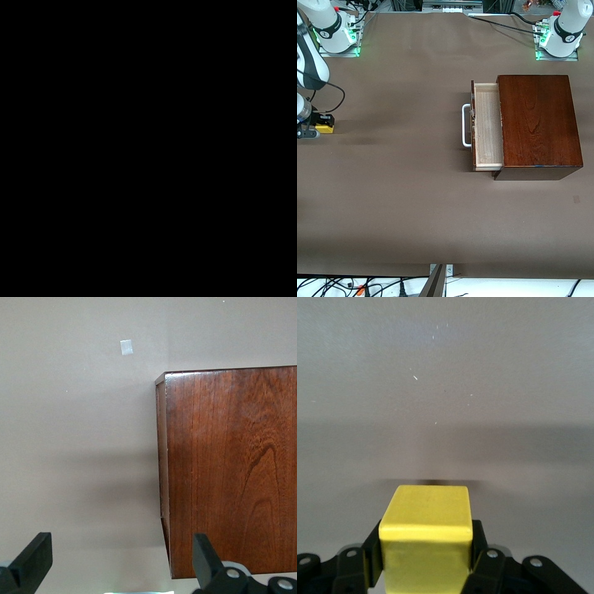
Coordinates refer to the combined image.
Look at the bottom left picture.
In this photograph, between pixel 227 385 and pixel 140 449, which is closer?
pixel 227 385

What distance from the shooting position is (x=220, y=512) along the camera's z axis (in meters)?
0.390

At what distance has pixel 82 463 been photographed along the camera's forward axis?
0.574 m

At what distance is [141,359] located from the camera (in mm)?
536

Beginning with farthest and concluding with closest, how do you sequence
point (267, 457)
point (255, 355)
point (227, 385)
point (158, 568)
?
point (158, 568)
point (255, 355)
point (267, 457)
point (227, 385)

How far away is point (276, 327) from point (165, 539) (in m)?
0.516

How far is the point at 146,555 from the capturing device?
0.632 m

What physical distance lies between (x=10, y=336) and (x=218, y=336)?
45.8cm

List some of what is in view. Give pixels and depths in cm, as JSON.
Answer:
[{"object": "box", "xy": [248, 465], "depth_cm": 37.6}]

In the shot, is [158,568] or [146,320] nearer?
[146,320]

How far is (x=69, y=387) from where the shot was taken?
538 millimetres

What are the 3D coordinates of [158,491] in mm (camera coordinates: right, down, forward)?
(23, 115, 598)

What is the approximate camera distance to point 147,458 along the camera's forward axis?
1.903 feet

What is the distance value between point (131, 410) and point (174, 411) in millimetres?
218

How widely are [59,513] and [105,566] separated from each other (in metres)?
0.191

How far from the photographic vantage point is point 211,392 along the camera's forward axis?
0.350m

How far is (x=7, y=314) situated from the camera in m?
0.503

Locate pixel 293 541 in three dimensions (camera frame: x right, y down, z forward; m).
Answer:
(0.242, 0.162, 0.408)
